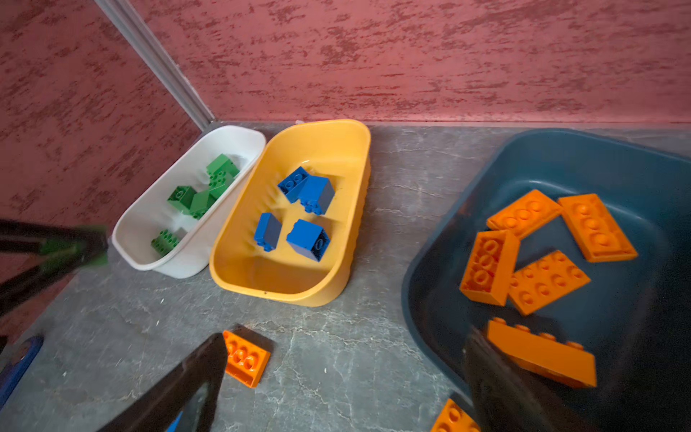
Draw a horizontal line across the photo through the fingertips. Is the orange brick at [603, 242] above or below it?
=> above
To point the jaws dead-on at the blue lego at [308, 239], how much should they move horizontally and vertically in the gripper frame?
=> left 3.7 cm / down 7.3 cm
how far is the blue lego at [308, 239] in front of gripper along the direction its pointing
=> 18.4 cm
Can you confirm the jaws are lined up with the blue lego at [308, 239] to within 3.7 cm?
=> nope
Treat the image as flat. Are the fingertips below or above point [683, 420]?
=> above
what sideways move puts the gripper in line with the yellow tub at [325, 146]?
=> left 2.1 cm
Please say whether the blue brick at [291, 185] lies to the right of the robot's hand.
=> nope
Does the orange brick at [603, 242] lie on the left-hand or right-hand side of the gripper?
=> right
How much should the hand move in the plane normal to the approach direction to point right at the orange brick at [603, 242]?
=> right 24.3 cm / down 3.7 cm
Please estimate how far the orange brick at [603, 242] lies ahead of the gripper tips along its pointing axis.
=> 12.2 cm
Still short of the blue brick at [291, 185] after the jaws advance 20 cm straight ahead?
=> yep
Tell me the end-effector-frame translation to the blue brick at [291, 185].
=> left 7.1 cm / down 4.7 cm / forward 28.2 cm
